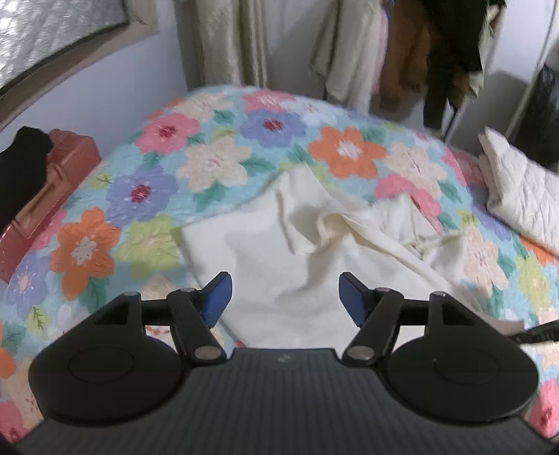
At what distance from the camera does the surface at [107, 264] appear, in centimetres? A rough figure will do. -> 36 cm
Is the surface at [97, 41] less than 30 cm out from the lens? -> No
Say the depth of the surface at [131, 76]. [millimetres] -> 788 mm
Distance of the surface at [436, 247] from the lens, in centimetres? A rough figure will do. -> 41 cm
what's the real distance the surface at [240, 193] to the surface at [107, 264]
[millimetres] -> 271 mm
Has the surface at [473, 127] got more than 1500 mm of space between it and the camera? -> No
